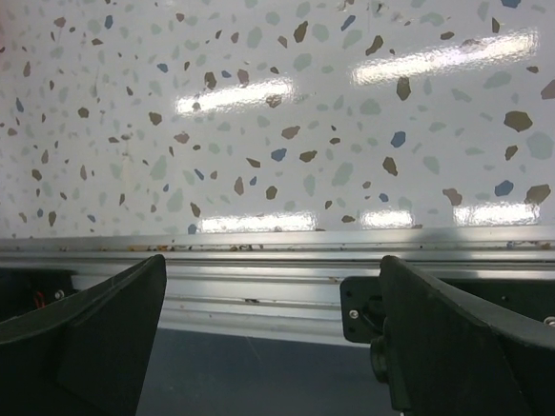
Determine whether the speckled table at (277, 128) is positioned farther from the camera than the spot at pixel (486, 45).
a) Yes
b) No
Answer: a)
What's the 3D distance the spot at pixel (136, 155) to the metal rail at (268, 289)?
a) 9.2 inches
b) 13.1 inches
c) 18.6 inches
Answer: a)
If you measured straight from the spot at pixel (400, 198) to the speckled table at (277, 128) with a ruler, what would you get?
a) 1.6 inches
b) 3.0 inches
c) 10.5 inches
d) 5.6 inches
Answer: d)
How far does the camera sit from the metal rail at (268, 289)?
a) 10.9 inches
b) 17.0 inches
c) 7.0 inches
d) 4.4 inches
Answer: b)
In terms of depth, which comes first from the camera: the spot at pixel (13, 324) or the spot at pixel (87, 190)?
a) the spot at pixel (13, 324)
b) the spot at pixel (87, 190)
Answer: a)
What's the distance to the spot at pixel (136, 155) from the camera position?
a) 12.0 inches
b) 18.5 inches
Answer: b)
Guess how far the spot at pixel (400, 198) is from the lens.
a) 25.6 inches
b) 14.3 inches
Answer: b)
